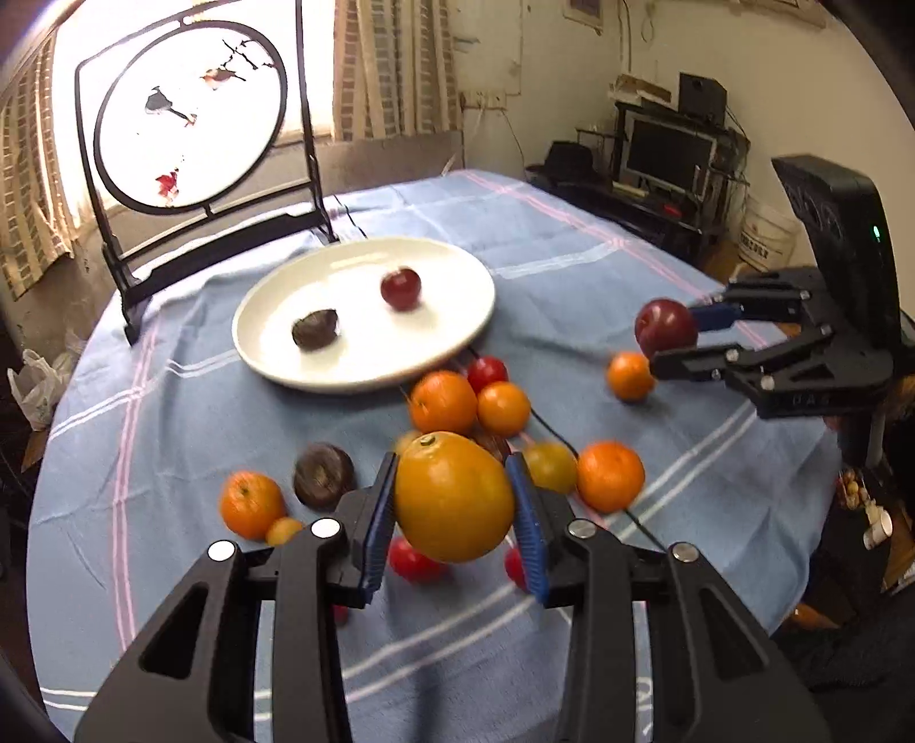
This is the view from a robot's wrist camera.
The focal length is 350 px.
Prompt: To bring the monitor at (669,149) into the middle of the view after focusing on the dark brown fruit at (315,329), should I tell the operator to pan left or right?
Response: Right

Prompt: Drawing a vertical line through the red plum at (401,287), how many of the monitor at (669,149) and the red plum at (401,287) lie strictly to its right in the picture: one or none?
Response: One

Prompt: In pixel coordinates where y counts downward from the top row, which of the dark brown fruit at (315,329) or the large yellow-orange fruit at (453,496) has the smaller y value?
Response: The dark brown fruit

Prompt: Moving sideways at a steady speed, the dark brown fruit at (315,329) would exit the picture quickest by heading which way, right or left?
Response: Left

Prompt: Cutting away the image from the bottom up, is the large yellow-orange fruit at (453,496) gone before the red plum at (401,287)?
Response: Yes

